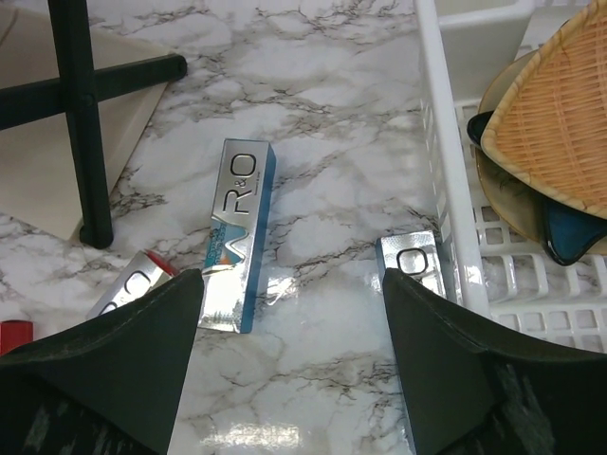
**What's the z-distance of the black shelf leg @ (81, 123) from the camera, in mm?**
320 millimetres

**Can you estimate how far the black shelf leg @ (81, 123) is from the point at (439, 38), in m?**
0.294 metres

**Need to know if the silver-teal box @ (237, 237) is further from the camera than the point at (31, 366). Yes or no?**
yes

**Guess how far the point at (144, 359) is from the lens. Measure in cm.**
9.5 centimetres

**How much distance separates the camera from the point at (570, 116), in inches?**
12.1 inches

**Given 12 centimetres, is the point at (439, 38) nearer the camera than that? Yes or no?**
no

